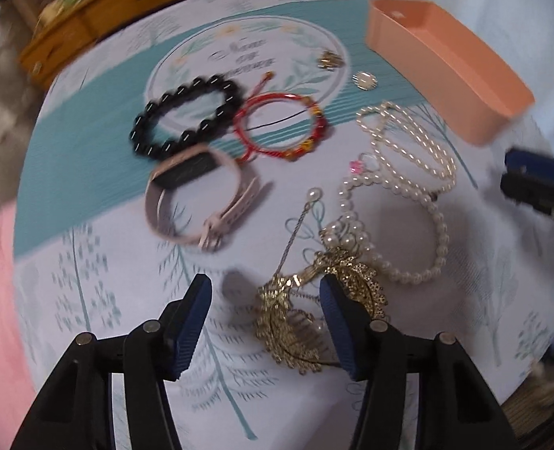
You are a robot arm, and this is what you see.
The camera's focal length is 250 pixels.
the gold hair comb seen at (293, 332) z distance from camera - 128mm
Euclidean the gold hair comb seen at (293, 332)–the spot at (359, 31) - 300mm
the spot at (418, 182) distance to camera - 146mm
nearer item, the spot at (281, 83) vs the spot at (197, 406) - the spot at (197, 406)
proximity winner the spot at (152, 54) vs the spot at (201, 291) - the spot at (201, 291)
